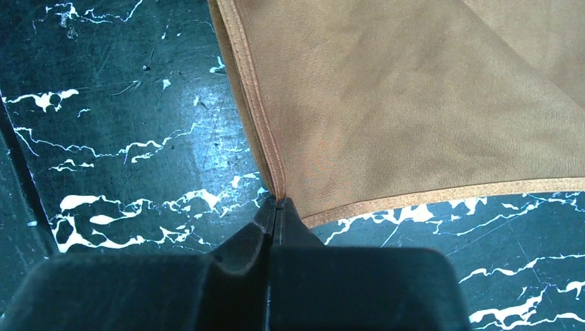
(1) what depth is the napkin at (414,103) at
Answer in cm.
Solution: About 17.3 cm
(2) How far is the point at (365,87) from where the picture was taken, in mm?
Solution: About 171 mm
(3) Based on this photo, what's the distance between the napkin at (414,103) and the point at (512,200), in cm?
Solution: About 9.6 cm
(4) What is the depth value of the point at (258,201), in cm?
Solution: About 19.2 cm
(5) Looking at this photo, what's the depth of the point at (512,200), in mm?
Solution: About 195 mm
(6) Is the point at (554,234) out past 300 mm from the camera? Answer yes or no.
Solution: No
